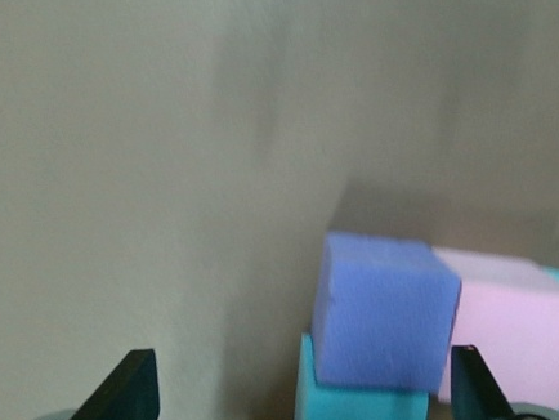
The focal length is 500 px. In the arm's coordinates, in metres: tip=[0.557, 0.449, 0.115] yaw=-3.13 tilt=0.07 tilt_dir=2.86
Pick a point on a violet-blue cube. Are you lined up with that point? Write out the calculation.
Violet-blue cube: at (385, 311)
Spot straight below the gripper: (302, 248)
Offset right in the image ≈ 0.037 m
Offset up in the image ≈ -0.012 m
Image right, in the arm's axes = (cos(yaw), sin(yaw)) = (cos(-3.13), sin(-3.13)) = (-1.000, -0.012)
Image up, in the arm's axes = (-sin(yaw), cos(yaw)) = (0.012, -1.000)
Move = offset right × image right + offset up × image up = 0.037 × (-1.000, -0.012) + (-0.012) × (0.012, -1.000) = (-0.037, 0.012) m
Goal = tip + move = (0.557, 0.449) + (-0.037, 0.012) = (0.520, 0.461) m
Distance to move = √((-0.037)² + 0.012²) = 0.039 m
Lined up (within 0.02 m)? 0.039 ≥ 0.02, so no
